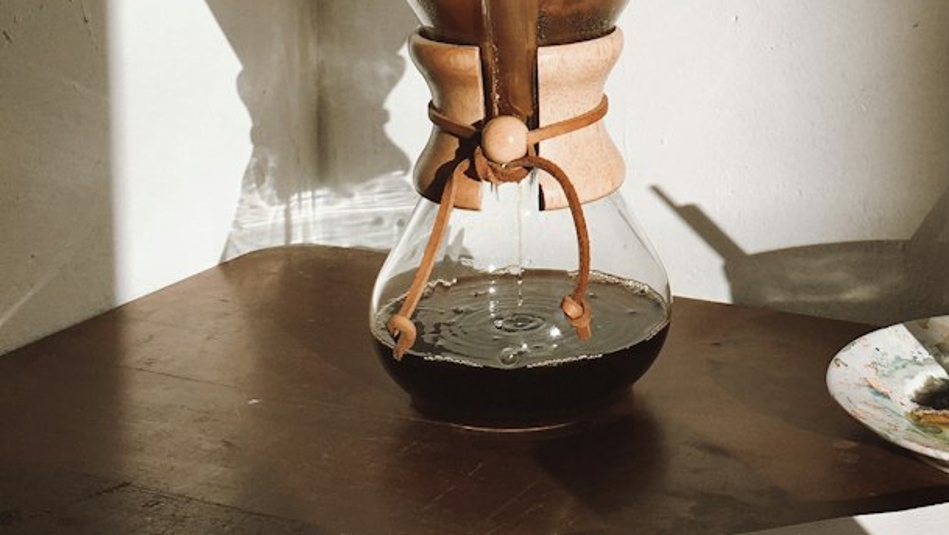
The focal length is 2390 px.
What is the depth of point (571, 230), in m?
1.044
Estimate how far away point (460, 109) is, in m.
0.994
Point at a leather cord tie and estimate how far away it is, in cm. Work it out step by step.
Position in the image: (502, 169)
Edges: (398, 362), (603, 97)
Span in the image = √((603 − 398)² + (362 − 97)²) = 335 px
Physical span ≈ 13.7 cm
Depth = focal length × physical span / span in the image = 2390 × 13.7 / 335 = 97.7 cm
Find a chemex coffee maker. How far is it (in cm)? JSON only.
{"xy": [518, 97], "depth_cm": 98.2}
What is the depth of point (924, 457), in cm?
97.4
